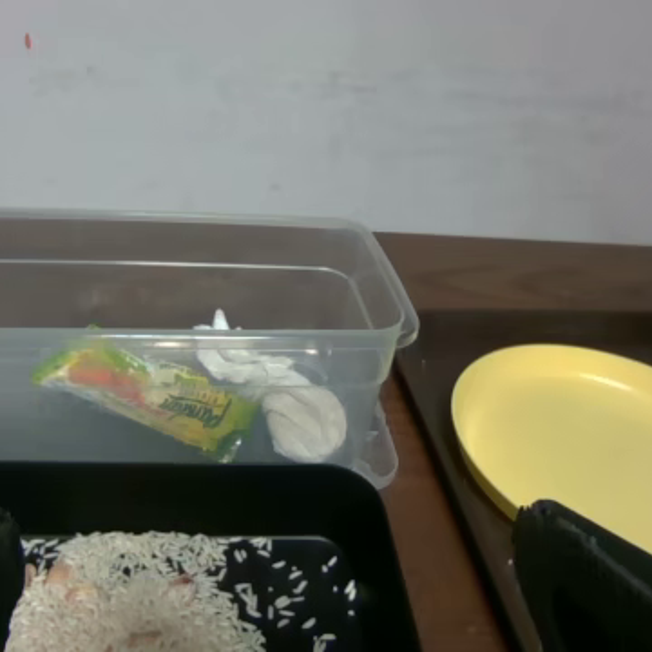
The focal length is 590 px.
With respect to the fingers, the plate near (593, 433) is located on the right.
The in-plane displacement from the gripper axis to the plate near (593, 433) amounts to 20.1 centimeters to the right and 14.4 centimeters down.
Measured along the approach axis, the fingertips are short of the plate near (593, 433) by 22.3 centimeters.
